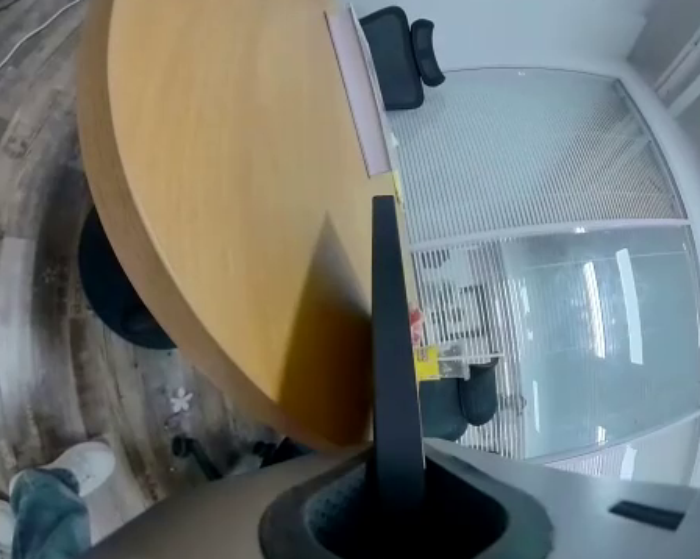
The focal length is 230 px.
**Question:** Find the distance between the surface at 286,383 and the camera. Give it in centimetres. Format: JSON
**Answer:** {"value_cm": 9.6}

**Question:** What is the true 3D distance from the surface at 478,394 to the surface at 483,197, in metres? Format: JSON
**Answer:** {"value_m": 0.858}

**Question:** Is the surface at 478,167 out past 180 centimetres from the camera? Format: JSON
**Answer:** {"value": false}

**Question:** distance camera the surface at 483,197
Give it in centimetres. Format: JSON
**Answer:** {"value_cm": 96.4}

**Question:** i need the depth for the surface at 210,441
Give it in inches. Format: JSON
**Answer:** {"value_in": 27.2}

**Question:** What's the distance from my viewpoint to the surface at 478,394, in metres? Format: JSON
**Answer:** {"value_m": 0.681}

